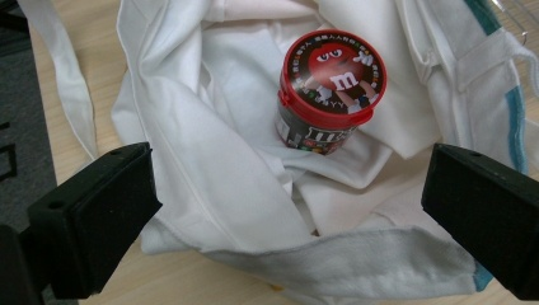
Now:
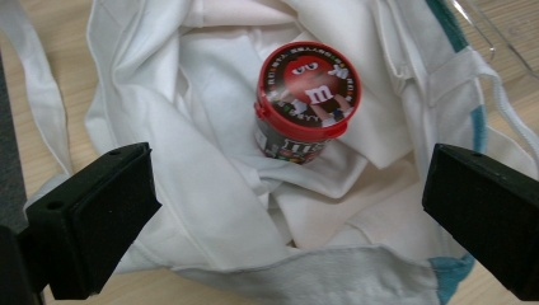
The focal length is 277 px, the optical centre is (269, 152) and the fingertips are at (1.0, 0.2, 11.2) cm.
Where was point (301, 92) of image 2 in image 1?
[325, 79]
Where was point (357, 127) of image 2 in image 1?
[381, 118]
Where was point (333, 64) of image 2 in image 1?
[358, 51]
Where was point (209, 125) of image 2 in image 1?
[230, 117]
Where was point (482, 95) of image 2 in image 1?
[518, 76]
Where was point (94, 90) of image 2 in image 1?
[120, 85]
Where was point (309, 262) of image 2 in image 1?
[339, 245]
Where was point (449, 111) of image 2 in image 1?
[481, 94]
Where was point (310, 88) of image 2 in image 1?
[335, 75]
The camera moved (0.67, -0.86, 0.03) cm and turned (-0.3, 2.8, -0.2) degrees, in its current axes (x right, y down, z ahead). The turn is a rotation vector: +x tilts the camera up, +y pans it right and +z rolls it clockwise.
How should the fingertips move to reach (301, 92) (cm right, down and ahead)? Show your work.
Match in image 1: (325, 79)
Lens distortion: small
Corrected for the turn = (325, 79) rotated by (0.3, -2.8, 0.2) degrees = (311, 78)
Disparity in y = 78 - 92 = -14 px
Pixels from centre = 78 - 152 = -74 px
Depth = (focal length * move down - pixels from centre * move ahead) / disparity = (277 * (-0.86) - (-74) * 0.03) / (-14) = (-238.22 - (-2.22)) / (-14) = -236 / (-14) = 16.9 cm
Right of the camera = (x - centre x) * depth / focal length = (301 - 269) * 16.9 / 277 = 2.0 cm
Down from the camera = (y - centre y) * depth / focal length = (92 - 152) * 16.9 / 277 = -3.7 cm
From the fingertips = (right, down, depth) - fingertips = (2.0, -3.7, 16.9) - (1.0, 0.2, 11.2) = (1.0, -3.9, 5.7) cm
Between the fingers? no
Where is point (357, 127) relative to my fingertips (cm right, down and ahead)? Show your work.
Match in image 1: (381, 118)
Lens distortion: small, but the shift is too small to rely on once the turn is undone
Estimated depth ~ 21.9 cm
Right of the camera = (x - centre x) * depth / focal length = (357 - 269) * 21.9 / 277 = 7.0 cm
Down from the camera = (y - centre y) * depth / focal length = (127 - 152) * 21.9 / 277 = -2.0 cm
From the fingertips = (right, down, depth) - fingertips = (7.0, -2.0, 21.9) - (1.0, 0.2, 11.2) = (6.0, -2.2, 10.7) cm
Between the fingers? no
